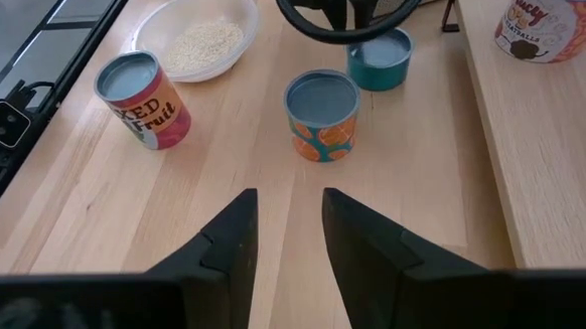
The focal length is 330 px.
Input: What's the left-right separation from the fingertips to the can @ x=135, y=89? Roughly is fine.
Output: 13 centimeters left
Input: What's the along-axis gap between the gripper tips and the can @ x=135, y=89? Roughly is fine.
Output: 21 centimeters
